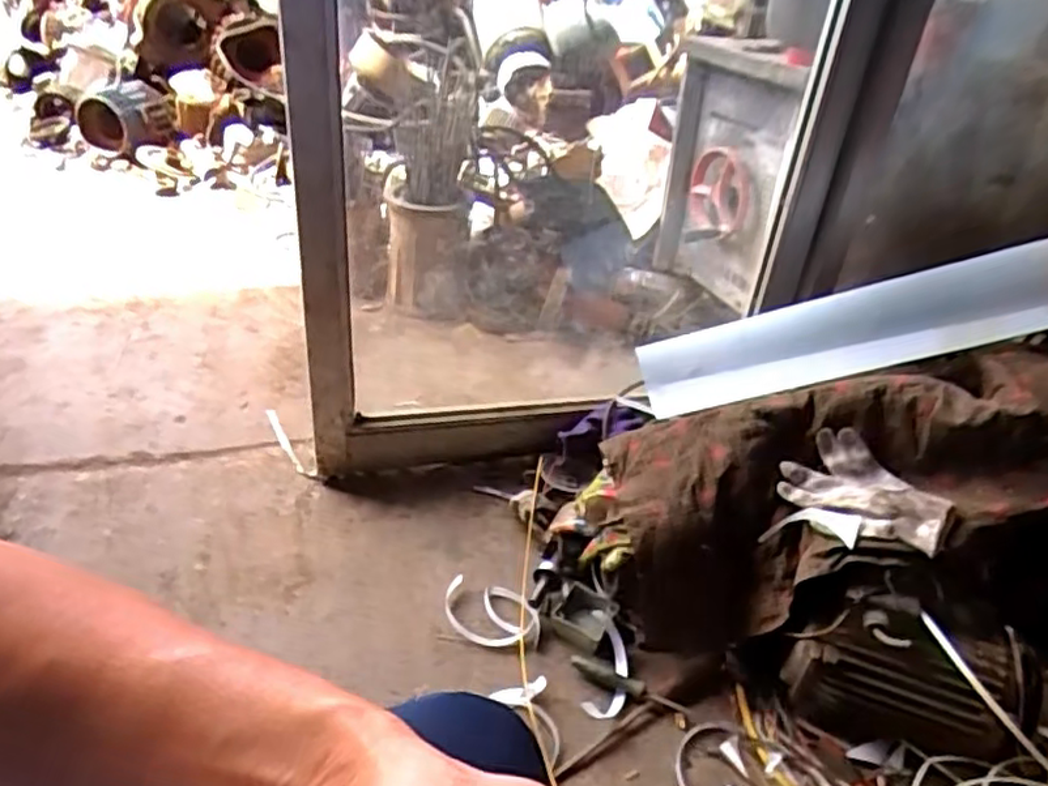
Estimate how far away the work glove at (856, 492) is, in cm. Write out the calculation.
Edge pixels: (777, 485), (954, 504)
Real size: about 21.9 cm
Size in pixels = sqrt((954 - 777)^2 + (504 - 485)^2) = 178 px
Focal length: about 790 px
Distance from the camera = focal length * real size / size in pixels = 790 * 21.9 / 178 = 97.2 cm
